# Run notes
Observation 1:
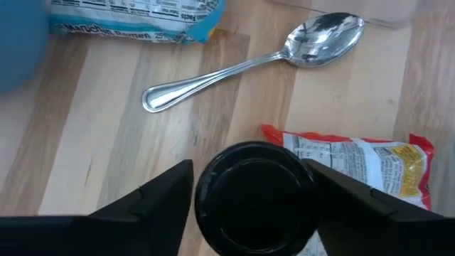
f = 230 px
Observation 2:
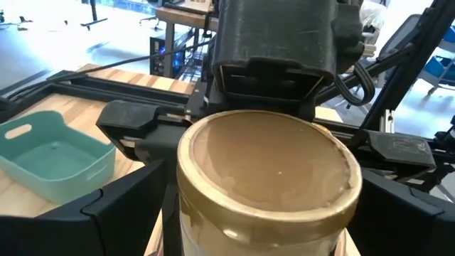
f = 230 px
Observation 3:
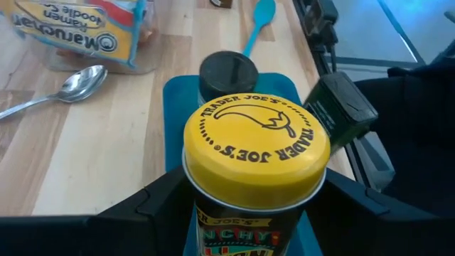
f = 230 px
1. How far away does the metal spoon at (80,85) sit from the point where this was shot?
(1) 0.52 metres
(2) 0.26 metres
(2)
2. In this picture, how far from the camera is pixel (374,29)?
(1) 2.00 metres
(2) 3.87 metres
(1)
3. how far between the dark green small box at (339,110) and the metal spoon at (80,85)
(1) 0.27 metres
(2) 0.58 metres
(1)
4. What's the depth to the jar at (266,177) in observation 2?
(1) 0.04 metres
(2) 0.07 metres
(2)
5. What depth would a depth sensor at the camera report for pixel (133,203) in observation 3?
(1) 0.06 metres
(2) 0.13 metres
(1)
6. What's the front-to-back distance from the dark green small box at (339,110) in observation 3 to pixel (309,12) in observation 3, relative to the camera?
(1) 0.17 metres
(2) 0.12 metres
(1)
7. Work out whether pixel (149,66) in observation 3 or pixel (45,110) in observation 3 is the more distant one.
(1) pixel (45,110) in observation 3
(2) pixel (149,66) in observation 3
(2)
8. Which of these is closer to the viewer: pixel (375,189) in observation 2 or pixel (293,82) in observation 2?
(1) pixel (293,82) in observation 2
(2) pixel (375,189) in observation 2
(2)
